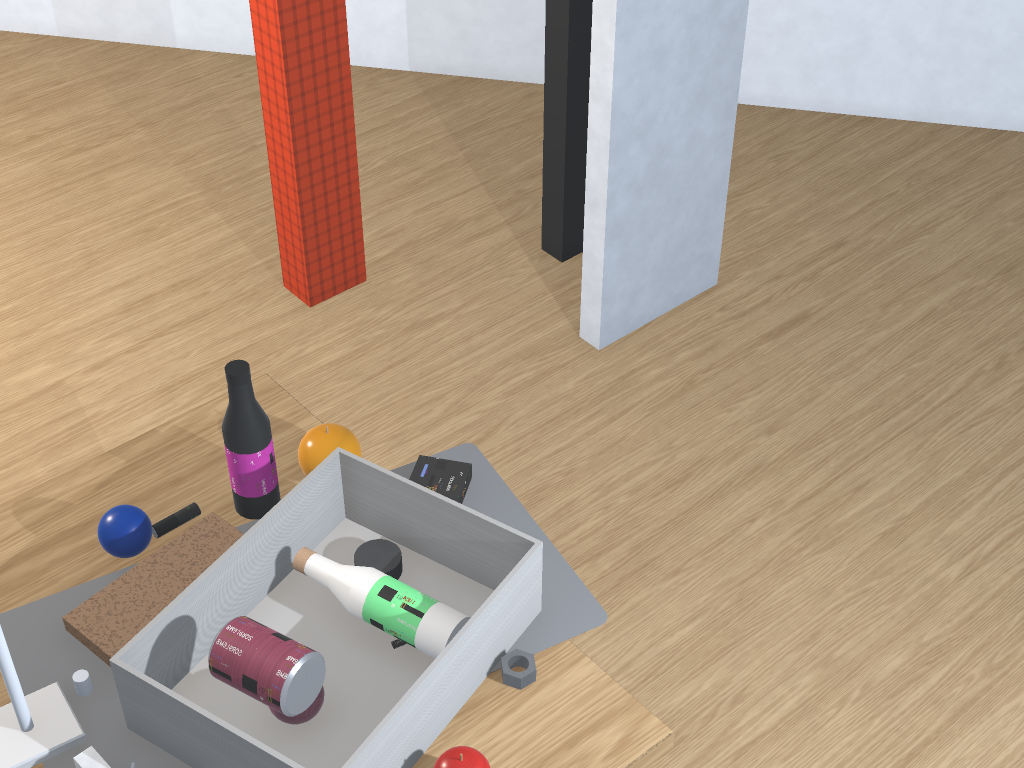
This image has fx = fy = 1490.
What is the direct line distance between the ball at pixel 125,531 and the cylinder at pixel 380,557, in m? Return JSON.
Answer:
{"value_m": 0.31}
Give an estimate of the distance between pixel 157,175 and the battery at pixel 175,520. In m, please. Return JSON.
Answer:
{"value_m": 1.95}
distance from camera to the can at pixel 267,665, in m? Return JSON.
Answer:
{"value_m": 1.58}
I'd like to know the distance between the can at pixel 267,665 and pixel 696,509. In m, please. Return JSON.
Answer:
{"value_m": 1.36}
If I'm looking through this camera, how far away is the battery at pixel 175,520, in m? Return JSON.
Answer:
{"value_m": 1.91}
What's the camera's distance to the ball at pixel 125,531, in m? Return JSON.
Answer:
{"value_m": 1.84}
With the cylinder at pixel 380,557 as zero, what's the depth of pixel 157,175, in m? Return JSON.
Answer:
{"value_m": 1.84}
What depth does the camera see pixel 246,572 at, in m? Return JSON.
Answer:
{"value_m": 1.77}
